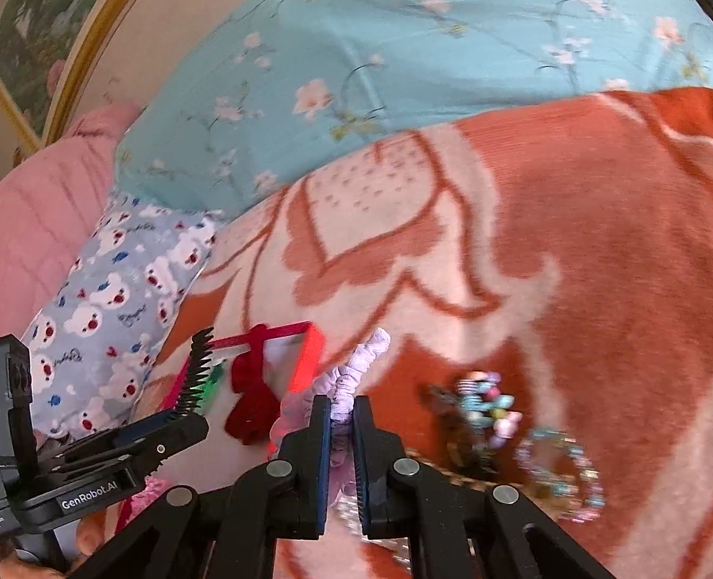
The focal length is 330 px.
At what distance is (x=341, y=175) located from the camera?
450mm

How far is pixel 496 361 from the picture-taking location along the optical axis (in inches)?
9.25

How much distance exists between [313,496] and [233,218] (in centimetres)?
64.0

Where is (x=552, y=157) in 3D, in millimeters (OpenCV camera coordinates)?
(225, -156, 303)

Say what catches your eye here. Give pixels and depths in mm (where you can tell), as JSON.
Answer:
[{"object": "lilac scrunchie", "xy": [358, 370]}, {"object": "bead ring", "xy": [564, 476]}, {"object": "tray", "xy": [310, 354], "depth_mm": 301}]

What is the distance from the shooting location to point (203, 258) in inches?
24.19

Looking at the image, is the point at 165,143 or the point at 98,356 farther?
the point at 165,143

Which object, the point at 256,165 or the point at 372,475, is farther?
the point at 256,165

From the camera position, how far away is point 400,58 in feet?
1.151

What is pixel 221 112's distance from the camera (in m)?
0.451

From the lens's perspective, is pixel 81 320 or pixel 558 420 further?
pixel 81 320

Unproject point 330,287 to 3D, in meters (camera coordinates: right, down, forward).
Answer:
(-0.030, -0.003, 0.378)

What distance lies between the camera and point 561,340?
205 mm

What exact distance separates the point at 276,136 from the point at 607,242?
0.470 meters

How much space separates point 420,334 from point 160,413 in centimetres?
23.1

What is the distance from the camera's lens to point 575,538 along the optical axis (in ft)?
0.342

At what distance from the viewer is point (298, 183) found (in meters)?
0.498

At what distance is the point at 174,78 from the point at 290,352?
0.539 meters
